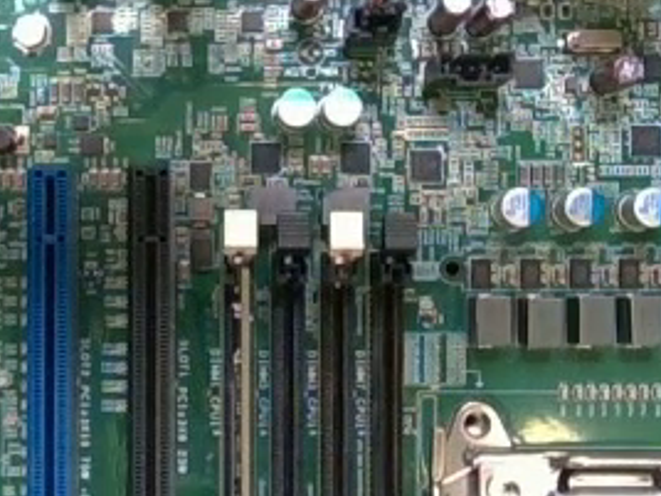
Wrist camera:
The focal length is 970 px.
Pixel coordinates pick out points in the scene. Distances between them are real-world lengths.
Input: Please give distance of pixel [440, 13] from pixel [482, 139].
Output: 3 cm
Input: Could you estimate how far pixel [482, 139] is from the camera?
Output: 21 cm
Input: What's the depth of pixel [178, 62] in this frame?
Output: 21 cm
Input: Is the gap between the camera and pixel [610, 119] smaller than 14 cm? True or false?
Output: false
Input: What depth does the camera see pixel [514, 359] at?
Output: 21 cm
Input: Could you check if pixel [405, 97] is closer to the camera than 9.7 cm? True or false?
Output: false
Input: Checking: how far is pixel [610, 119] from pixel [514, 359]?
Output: 5 cm
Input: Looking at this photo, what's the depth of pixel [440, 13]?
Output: 20 cm
